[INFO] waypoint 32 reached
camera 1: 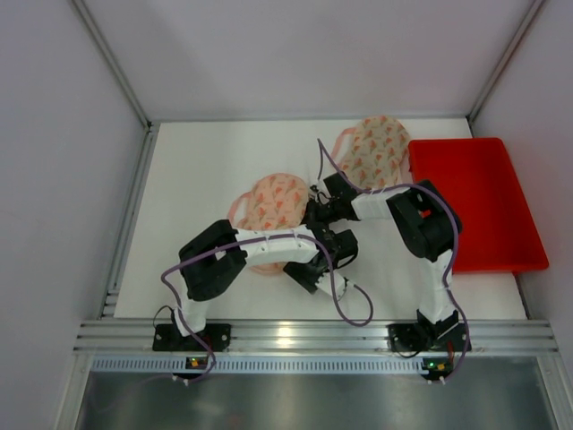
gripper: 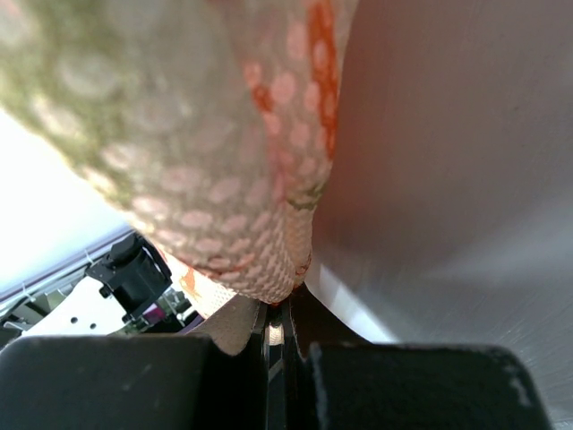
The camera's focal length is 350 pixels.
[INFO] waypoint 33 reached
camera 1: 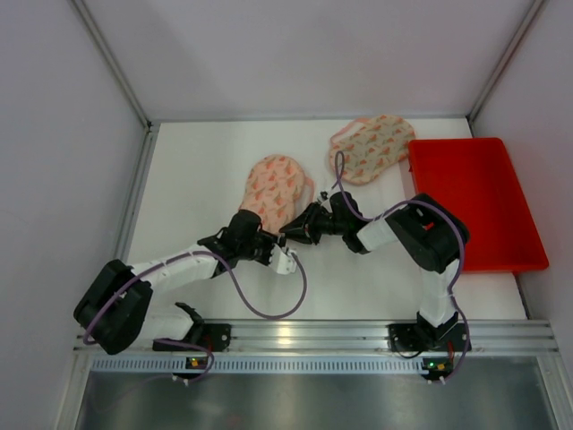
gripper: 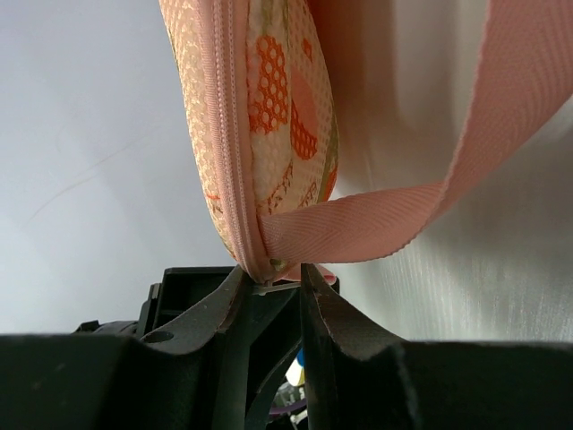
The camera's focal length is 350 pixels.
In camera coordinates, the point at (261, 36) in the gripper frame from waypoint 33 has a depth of 0.080m.
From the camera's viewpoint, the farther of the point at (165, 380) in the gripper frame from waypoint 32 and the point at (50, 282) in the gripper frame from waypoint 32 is the point at (50, 282) in the gripper frame from waypoint 32.
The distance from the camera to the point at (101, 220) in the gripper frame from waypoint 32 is 0.775m.
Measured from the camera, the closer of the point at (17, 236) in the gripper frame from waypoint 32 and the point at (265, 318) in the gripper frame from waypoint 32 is the point at (265, 318) in the gripper frame from waypoint 32.
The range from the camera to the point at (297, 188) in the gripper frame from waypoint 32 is 0.074m.
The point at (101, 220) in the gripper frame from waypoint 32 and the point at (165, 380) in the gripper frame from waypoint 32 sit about 0.845m from each other.
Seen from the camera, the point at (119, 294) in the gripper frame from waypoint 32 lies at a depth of 0.422m.
